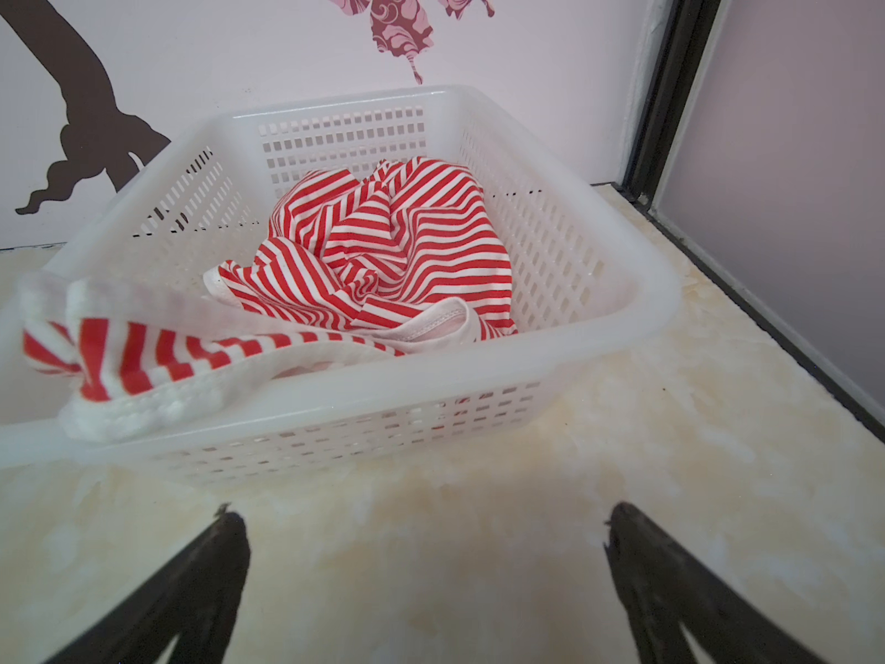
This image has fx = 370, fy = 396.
What lateral correction lines the TCP up with the fabric at (x=378, y=247)?
(A) left 4.0 centimeters (B) right 4.0 centimeters
A

What lateral correction lines the TCP up with the white perforated basket at (x=595, y=286)?
(A) left 7.6 centimeters (B) right 7.6 centimeters
B

Please tell me how far I should go up or down in the gripper frame to center on the white perforated basket at (x=595, y=286).
(A) down 2.4 centimeters (B) up 2.4 centimeters
B

would 5 centimeters of forward travel leave the gripper short of the white perforated basket at (x=595, y=286)
(A) Yes (B) No
A

So how far away from us is the fabric at (x=378, y=247) in this picture?
(A) 13.8 centimeters (B) 26.1 centimeters
B

